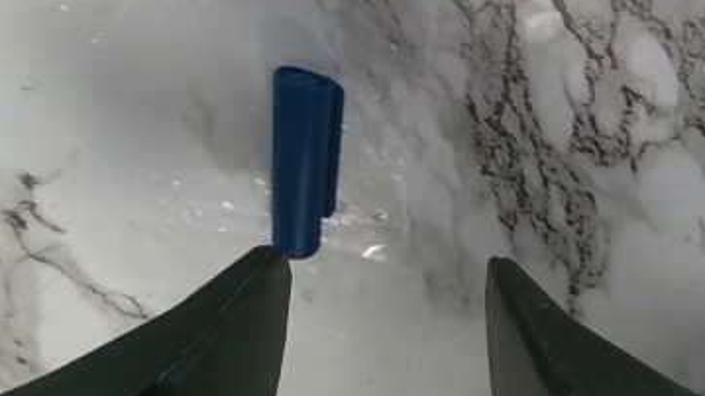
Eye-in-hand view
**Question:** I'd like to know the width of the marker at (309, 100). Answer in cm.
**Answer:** 1.4 cm

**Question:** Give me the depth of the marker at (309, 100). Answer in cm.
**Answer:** 15.3 cm

